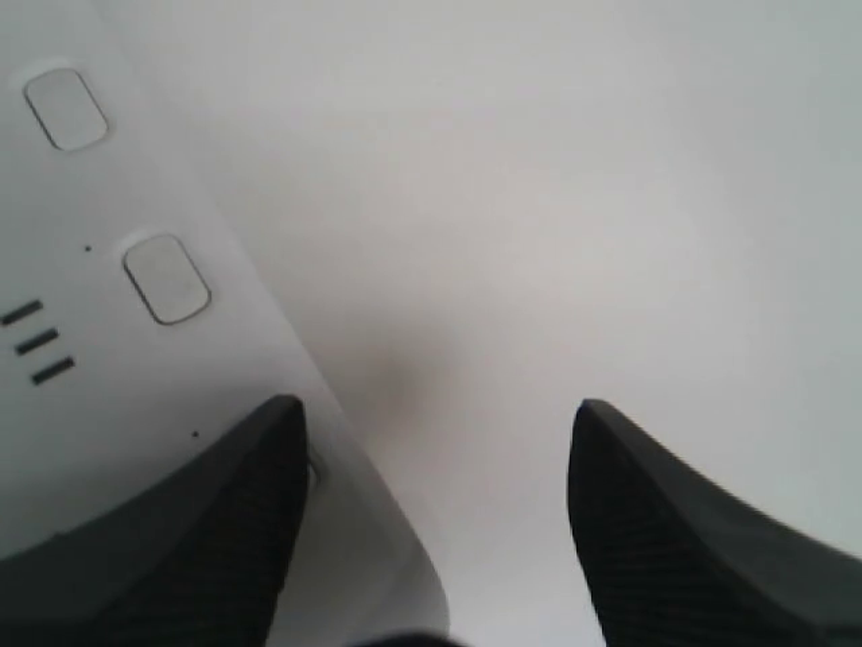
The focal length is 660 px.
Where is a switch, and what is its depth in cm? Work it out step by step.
Pixel: (169, 279)
Endpoints: (144, 241), (189, 316)
Apparent size = √((189 - 144)² + (316 - 241)²) = 87 px
True size ≈ 1.6 cm
Distance from the camera = focal length × true size / apparent size = 660 × 1.6 / 87 = 12.1 cm
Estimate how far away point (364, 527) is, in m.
0.121
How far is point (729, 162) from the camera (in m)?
0.191
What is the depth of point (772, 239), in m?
0.189
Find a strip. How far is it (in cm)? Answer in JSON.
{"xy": [123, 406], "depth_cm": 11.7}
